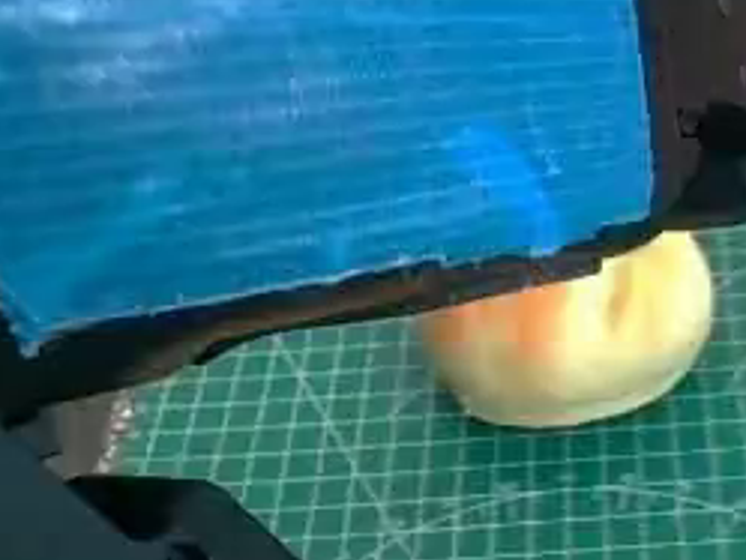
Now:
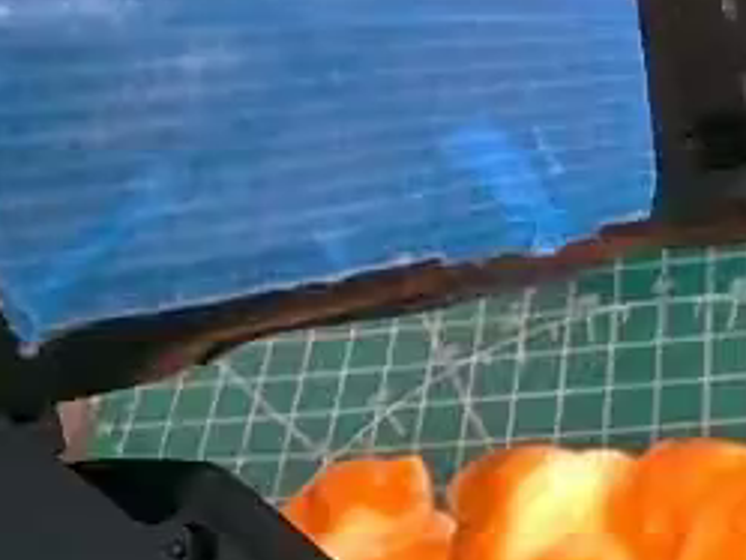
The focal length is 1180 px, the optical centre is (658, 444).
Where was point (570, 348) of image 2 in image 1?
[496, 524]
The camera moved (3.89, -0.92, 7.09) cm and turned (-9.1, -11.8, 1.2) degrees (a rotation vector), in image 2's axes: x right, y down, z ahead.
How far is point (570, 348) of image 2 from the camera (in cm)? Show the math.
In image 1: (496, 524)
Lens distortion: small
With the camera's turn undone = (496, 524) rotated by (9.1, 11.8, -1.2) degrees = (740, 336)
Parallax in x = 740 - 570 = 170 px
Pixels from centre = 740 - 658 = 82 px
Depth = (focal length · move right - pixels from centre · move ahead) / parallax = (1180 · 3.89 - 82 · 7.09) / 170 = (4590.2 - 581.38) / 170 = 4008.82 / 170 = 23.6 cm
